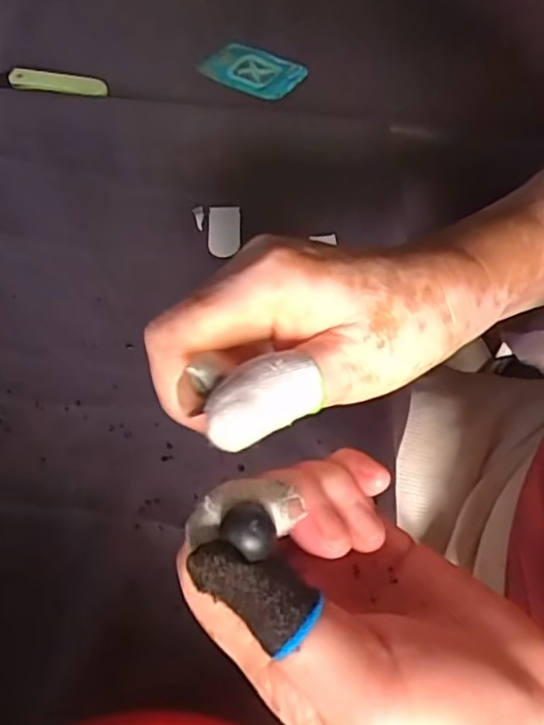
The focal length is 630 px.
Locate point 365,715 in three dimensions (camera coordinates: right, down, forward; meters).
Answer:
(0.023, 0.087, 0.158)

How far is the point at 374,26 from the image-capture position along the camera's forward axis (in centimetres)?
104.5

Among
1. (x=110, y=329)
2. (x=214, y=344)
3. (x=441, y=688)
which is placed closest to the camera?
(x=441, y=688)

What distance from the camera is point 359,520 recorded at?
196 millimetres

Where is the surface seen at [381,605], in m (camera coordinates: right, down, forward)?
(0.034, 0.076, 0.200)

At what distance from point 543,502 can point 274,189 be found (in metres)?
0.325

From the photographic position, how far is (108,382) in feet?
1.279

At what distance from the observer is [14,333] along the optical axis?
1.327 feet

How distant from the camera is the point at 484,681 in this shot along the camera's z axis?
0.168 m

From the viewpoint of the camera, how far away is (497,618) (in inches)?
7.71

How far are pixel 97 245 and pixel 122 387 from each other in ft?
0.386

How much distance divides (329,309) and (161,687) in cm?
21.0

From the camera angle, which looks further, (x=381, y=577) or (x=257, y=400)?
(x=381, y=577)

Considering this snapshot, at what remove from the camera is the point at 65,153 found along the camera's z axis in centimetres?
49.7

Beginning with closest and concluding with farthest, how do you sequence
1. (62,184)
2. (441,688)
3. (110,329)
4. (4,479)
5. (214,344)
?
1. (441,688)
2. (214,344)
3. (4,479)
4. (110,329)
5. (62,184)

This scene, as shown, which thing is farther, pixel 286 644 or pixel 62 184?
pixel 62 184

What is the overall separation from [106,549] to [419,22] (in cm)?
115.0

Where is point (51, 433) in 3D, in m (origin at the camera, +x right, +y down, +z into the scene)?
(-0.131, 0.042, 0.371)

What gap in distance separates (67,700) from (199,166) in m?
0.383

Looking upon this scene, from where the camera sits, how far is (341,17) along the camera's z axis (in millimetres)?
970

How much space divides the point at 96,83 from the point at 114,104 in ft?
0.146

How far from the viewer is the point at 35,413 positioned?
14.88 inches

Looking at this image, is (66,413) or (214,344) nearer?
(214,344)
